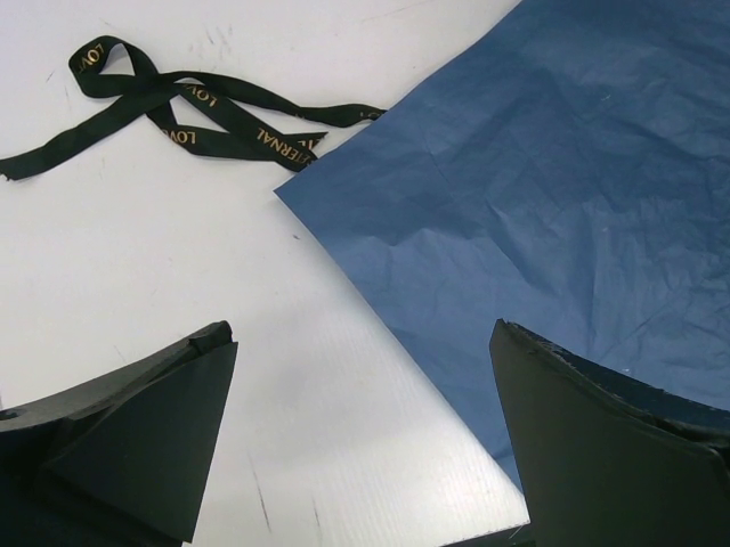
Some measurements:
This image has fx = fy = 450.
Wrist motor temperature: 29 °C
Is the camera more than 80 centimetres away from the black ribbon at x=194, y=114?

No

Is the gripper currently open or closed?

The gripper is open, with a wide gap between its two fingers.

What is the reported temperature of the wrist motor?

29 °C

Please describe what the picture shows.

The picture shows a dark ribbon with gold lettering and a creased blue sheet lying on a white surface, with two dark gripper fingers visible at the lower edges.

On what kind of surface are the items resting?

The items are resting on a flat white surface with some scuff marks.

